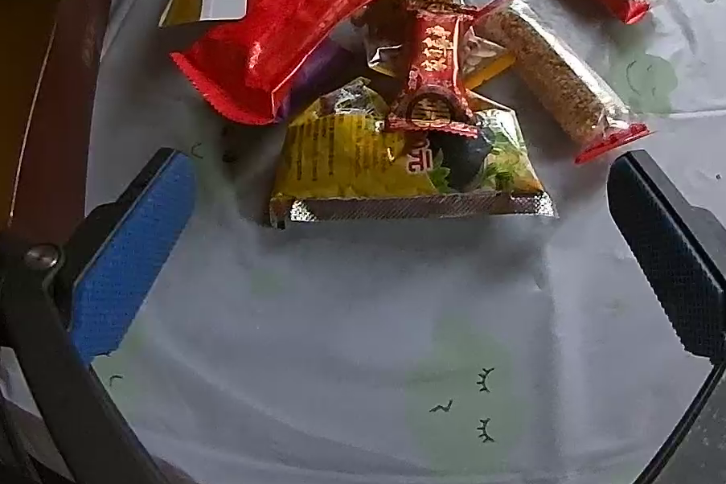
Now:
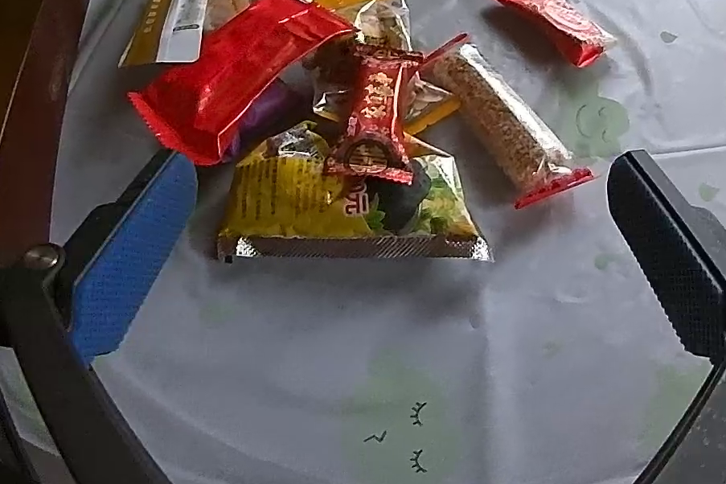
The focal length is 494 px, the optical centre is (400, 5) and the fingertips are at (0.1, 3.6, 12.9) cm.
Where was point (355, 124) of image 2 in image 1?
[416, 77]
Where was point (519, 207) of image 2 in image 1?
[580, 162]
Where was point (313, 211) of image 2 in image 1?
[375, 170]
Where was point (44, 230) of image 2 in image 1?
[78, 202]
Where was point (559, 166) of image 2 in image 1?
[617, 120]
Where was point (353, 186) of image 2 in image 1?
[415, 142]
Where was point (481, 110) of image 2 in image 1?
[537, 64]
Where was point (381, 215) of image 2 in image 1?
[446, 171]
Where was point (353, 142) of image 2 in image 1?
[414, 96]
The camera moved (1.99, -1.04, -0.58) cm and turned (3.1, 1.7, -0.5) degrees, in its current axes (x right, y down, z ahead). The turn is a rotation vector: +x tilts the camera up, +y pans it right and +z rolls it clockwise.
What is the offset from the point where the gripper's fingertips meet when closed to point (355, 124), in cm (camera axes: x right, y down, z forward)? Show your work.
Same point in image 1: (416, 77)
Lens distortion: small
Without the rotation = (416, 77) rotated by (-3.1, -1.7, 0.5) degrees = (401, 105)
Disparity in x = 401 - 355 = 46 px
Pixels from centre = 401 - 400 = 1 px
Depth = (focal length * move right - pixels from centre * move ahead) / disparity = (494 * 1.99 - 1 * (-0.58)) / 46 = (983.06 - (-0.58)) / 46 = 983.64 / 46 = 21.4 cm
Right of the camera ≈ -2.0 cm
Down from the camera ≈ 5.3 cm
From the fingertips = (right, down, depth) - fingertips = (-2.0, 5.3, 21.4) - (0.1, 3.6, 12.9) = (-2.1, 1.7, 8.5) cm
Between the fingers? no
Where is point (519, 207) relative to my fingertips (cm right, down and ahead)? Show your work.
Same point in image 1: (580, 162)
Lens distortion: too large to triangulate
Depth ≈ 21.3 cm
Right of the camera ≈ 5.6 cm
Down from the camera ≈ 9.5 cm
From the fingertips = (right, down, depth) - fingertips = (5.6, 9.5, 21.3) - (0.1, 3.6, 12.9) = (5.5, 5.9, 8.4) cm
Between the fingers? no
